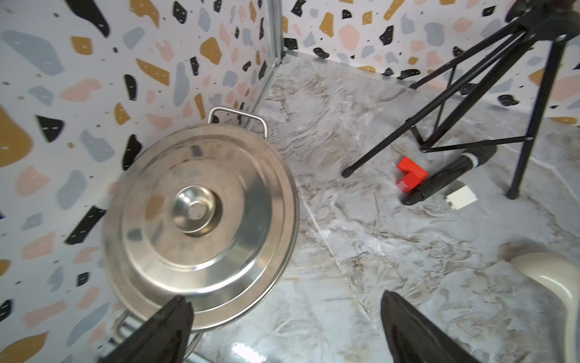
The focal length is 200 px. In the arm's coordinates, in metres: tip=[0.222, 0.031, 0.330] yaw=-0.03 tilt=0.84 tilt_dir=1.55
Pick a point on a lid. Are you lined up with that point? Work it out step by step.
Lid: pixel (238, 226)
Spot straight below the gripper: (288, 280)
Error right in the picture ≈ -0.063 m
Error up in the picture ≈ 0.064 m
Picture right, in the arm's axes = (cos(yaw), sin(yaw)) = (cos(-0.03), sin(-0.03)) = (1.000, -0.030)
Picture up, in the arm's axes = (-sin(yaw), cos(yaw)) = (0.030, 1.000)
Move = error right * picture right + error up * picture up = -0.063 * (1.000, -0.030) + 0.064 * (0.030, 1.000) = (-0.061, 0.066) m
Goal = tip + move = (0.222, 0.031) + (-0.061, 0.066) = (0.161, 0.097) m
Distance to move = sqrt((-0.061)^2 + 0.066^2) = 0.090 m
Lined up (within 0.02 m)? 0.090 >= 0.02, so no
